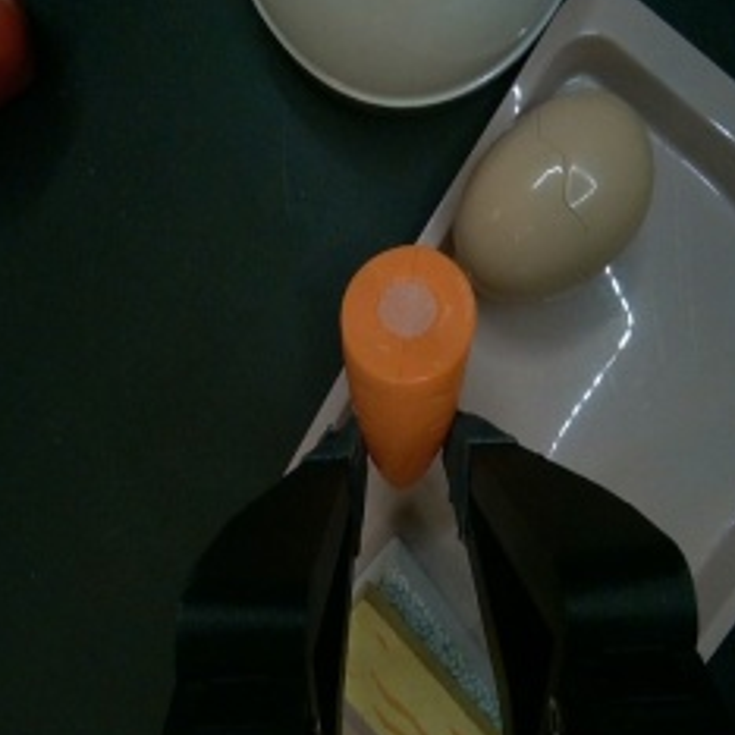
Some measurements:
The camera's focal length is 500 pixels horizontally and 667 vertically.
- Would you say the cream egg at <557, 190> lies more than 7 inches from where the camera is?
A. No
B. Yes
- A.
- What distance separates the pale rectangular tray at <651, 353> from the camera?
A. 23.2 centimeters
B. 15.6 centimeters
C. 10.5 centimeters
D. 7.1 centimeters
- B.
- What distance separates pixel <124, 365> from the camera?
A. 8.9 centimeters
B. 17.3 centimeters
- B.
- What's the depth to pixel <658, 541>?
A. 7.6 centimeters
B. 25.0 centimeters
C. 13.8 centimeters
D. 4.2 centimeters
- A.
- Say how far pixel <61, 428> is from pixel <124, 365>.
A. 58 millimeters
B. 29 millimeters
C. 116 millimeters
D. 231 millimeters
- B.
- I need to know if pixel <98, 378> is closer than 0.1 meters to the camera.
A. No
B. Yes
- A.
